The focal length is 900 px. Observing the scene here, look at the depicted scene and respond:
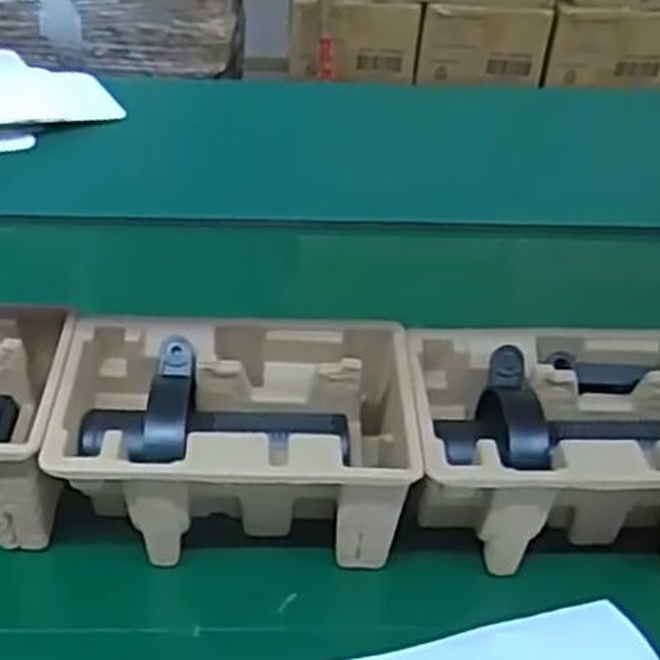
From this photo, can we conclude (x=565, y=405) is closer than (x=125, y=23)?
Yes

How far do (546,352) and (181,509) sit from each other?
10.87 inches

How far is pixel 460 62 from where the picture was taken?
1893mm

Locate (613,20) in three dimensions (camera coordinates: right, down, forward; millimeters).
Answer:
(574, -625, 1866)

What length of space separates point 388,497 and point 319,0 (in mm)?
1417

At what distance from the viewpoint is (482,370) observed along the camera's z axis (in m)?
0.62

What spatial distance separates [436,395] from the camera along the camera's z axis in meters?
0.65

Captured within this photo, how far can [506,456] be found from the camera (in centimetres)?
56.3

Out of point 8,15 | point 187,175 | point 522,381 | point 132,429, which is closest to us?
point 132,429

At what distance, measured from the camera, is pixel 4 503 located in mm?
555

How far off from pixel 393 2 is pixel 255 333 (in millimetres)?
1347

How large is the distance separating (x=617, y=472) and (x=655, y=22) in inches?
62.47

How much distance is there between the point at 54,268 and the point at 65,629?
0.65 m

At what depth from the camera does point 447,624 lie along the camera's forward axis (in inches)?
23.02

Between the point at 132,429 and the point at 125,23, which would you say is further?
the point at 125,23

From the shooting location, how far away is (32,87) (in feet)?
3.58

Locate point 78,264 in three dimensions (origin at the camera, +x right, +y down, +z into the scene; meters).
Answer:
(-0.337, -0.087, 1.192)

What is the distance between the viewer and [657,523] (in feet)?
2.04

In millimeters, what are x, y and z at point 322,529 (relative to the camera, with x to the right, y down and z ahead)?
(-5, 133, 593)

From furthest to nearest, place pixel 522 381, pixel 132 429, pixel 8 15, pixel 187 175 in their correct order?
pixel 8 15 → pixel 187 175 → pixel 522 381 → pixel 132 429

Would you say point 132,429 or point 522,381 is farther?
point 522,381

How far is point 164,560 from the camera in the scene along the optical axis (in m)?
0.58

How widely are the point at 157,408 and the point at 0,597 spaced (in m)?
0.18
